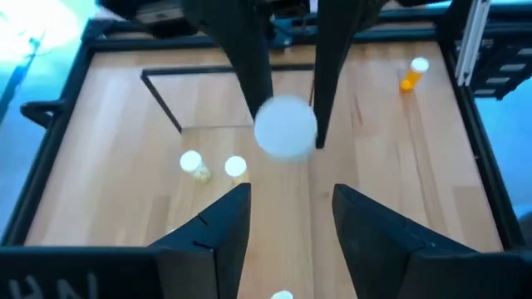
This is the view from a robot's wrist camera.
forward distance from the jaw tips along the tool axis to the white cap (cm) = 1.8
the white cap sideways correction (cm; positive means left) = 0.3
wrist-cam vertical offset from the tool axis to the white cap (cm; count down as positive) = -2.6
